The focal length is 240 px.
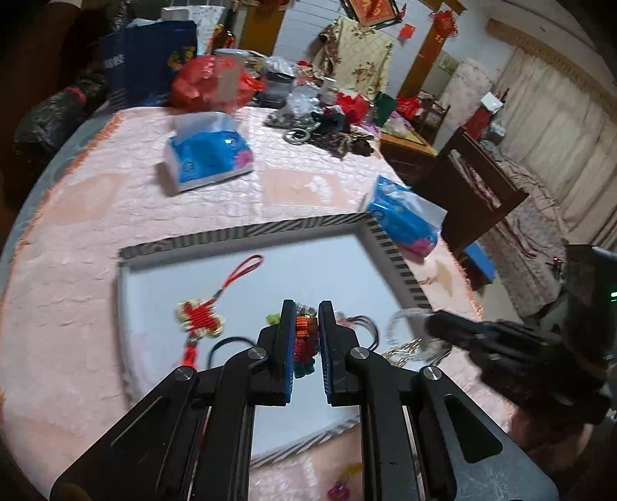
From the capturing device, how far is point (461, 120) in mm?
2464

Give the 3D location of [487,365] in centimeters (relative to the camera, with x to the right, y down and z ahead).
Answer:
(11.1, 6.9, 10.1)

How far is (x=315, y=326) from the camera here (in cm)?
11.7

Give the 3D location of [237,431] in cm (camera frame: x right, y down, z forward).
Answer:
(-1.7, 4.4, 4.5)

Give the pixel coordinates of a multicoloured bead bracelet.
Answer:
(304,343)

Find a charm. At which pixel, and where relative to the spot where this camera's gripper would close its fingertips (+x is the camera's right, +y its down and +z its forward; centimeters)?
[364,326], offset (7.1, 5.2, 13.5)

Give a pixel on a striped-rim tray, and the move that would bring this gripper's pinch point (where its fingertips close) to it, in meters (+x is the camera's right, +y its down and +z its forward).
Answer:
(247, 233), offset (-0.066, -0.056, 0.135)

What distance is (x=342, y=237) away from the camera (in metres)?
0.34

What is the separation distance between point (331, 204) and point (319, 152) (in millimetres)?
171

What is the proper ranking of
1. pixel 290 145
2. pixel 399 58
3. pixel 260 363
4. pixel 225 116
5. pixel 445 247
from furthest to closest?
pixel 399 58
pixel 290 145
pixel 445 247
pixel 225 116
pixel 260 363

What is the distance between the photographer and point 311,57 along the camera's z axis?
78.70 inches

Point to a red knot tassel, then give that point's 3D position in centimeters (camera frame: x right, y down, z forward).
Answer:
[199, 318], at (-10.4, 6.5, 21.2)

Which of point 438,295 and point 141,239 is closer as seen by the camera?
point 141,239

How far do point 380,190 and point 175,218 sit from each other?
12.17 inches

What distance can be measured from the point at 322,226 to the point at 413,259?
6.65 inches

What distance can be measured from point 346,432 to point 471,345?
0.15m

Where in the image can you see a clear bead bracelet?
(401,328)

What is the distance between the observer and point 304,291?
27.1 centimetres

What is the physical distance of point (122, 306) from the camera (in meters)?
0.17

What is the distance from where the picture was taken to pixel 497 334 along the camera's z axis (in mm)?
141

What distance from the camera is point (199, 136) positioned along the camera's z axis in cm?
29.3

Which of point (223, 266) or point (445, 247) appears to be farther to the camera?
point (445, 247)
